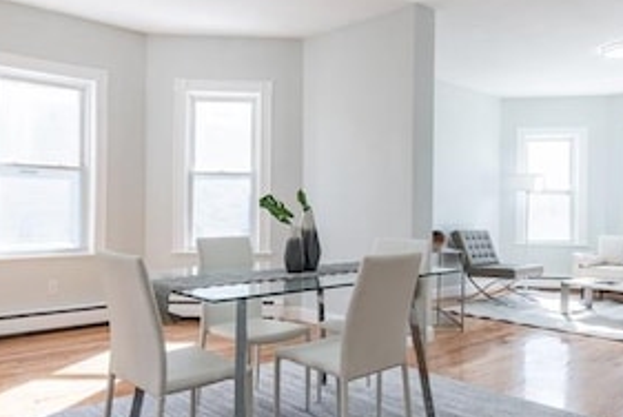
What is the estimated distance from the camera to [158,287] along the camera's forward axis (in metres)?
2.41

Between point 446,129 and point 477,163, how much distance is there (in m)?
0.84

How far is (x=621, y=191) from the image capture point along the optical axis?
25.8ft

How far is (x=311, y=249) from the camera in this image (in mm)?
2963

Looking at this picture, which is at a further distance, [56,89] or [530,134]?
[530,134]

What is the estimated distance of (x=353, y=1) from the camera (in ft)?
14.2

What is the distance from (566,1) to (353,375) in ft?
11.3

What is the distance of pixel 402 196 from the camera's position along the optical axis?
4.53m

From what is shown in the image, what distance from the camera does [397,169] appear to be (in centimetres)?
457

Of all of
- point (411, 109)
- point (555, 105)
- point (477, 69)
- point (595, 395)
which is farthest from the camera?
point (555, 105)

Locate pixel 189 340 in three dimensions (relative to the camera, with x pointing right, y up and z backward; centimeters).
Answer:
(-98, -103, -435)

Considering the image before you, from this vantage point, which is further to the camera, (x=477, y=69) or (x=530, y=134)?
(x=530, y=134)

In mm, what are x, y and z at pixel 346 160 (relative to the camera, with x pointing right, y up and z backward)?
(282, 426, -4989)

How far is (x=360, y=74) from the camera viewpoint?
486 centimetres

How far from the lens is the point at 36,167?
442cm

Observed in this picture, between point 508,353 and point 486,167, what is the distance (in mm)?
4150

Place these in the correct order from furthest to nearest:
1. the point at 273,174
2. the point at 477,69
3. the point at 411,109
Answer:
the point at 477,69
the point at 273,174
the point at 411,109

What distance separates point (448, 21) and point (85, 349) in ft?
12.9

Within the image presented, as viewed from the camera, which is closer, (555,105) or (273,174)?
(273,174)

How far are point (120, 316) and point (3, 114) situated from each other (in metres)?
2.96

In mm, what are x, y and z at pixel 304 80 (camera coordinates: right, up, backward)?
(-94, 1226, -5365)

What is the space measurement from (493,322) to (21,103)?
15.5 feet

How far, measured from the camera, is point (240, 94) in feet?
17.3
